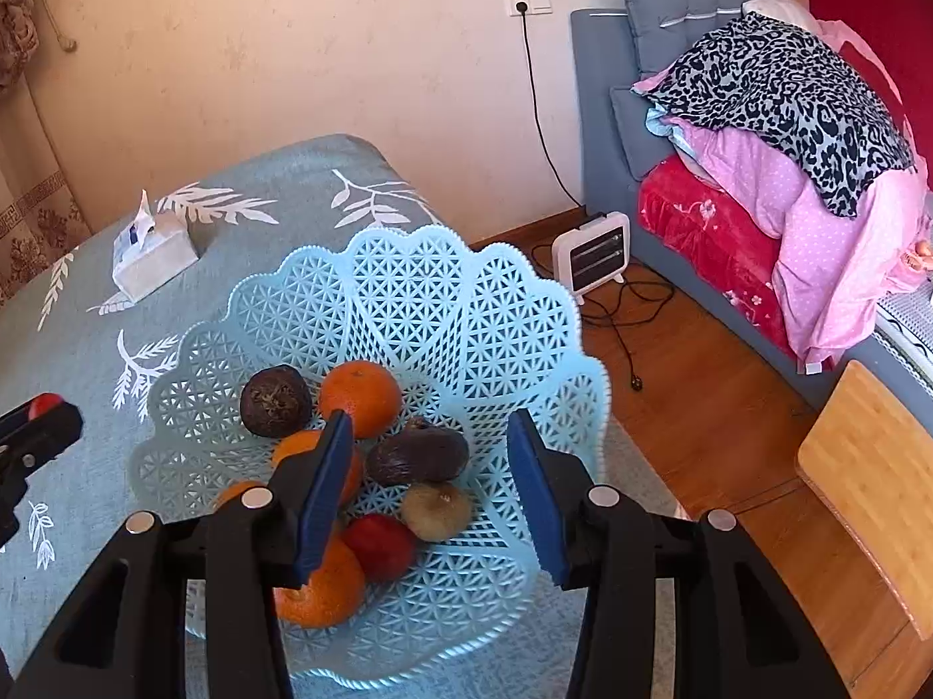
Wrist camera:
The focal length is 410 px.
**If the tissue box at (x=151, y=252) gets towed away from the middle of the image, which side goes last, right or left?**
Right.

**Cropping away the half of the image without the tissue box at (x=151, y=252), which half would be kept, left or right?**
Left.

